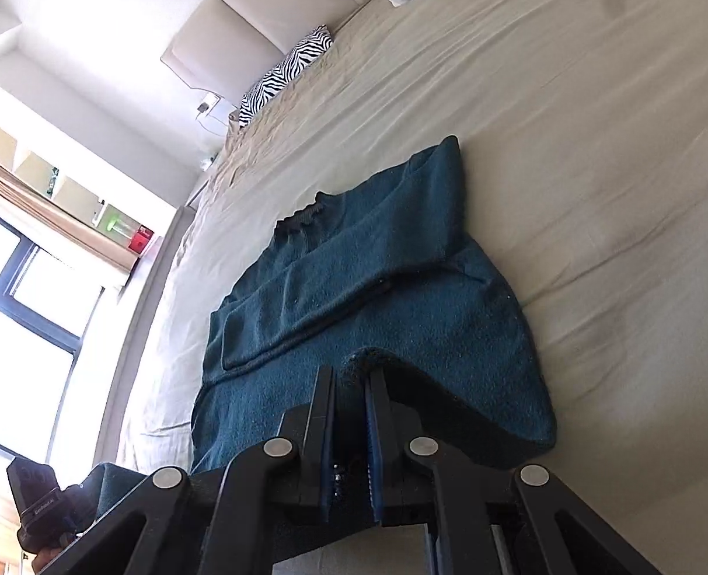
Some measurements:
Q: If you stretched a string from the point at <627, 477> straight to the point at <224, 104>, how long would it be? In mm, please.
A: 2471 millimeters.
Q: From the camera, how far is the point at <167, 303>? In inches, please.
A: 36.9 inches.
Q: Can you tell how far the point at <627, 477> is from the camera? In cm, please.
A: 13.8 centimeters.
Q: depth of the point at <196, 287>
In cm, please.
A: 80.1 centimeters.
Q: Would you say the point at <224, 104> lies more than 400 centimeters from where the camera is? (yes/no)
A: No.
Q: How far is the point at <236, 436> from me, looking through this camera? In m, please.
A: 0.407 meters.
